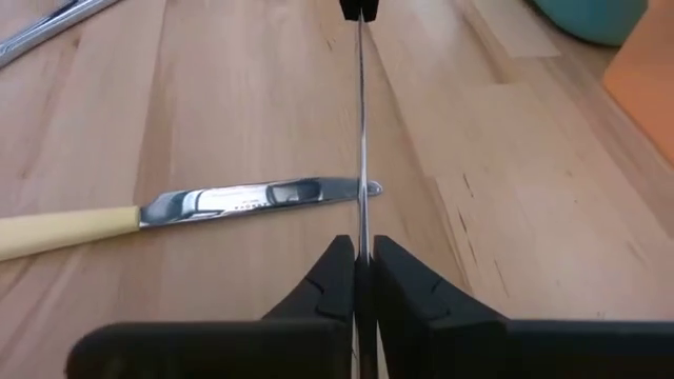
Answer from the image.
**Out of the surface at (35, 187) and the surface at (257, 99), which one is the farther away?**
The surface at (257, 99).

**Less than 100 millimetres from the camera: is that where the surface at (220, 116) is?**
Nope.

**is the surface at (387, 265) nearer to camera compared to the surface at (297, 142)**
Yep.

